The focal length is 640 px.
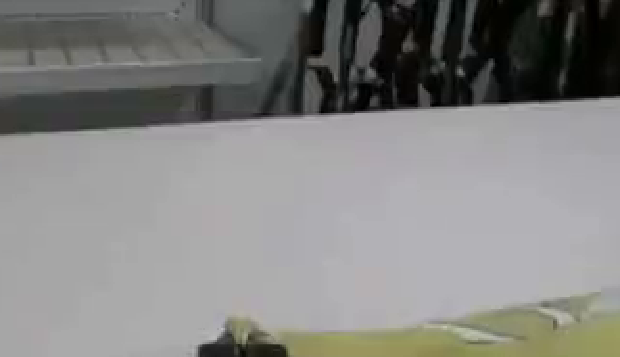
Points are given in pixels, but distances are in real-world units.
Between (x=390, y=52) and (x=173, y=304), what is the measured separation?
92.1 cm

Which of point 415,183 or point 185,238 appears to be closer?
point 185,238

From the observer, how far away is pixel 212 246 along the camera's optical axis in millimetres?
366

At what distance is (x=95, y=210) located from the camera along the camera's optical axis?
1.274 feet

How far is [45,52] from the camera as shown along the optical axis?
38.66 inches

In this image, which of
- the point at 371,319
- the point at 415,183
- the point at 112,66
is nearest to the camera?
the point at 371,319

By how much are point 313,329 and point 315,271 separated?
5.3 cm

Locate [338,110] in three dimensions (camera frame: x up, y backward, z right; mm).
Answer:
(126, -1210, 48)

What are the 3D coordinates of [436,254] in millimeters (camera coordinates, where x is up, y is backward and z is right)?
(-45, -389, 72)

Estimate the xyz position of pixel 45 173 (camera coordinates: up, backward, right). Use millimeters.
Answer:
(4, -431, -190)

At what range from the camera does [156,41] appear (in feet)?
3.628

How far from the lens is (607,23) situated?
1.458 metres

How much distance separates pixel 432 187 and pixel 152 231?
0.212 metres

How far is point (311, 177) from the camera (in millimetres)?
475

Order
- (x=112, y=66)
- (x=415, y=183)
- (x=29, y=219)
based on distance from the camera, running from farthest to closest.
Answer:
(x=112, y=66) > (x=415, y=183) > (x=29, y=219)

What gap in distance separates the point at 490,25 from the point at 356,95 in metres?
0.458

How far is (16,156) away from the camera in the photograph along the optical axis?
450mm

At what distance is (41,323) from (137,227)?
0.340 feet

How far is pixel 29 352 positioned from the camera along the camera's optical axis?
0.261 meters

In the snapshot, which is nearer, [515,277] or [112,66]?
[515,277]

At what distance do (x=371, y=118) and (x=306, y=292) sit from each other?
1.042 ft

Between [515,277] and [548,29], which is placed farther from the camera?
[548,29]

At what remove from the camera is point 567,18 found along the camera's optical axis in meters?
1.435
